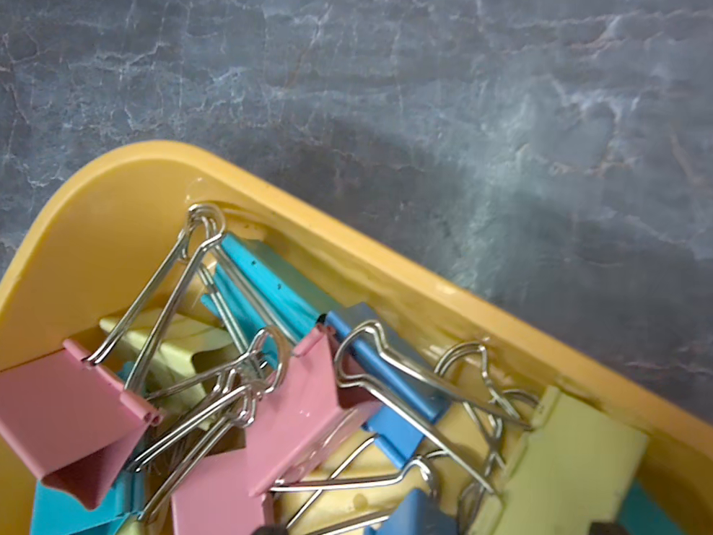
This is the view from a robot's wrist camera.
From the viewpoint of this photo, the pink clip at pixel (x=60, y=408) is 15.6 cm away.
Width-wise, the pink clip at pixel (x=60, y=408) comes in at 4.8 cm.
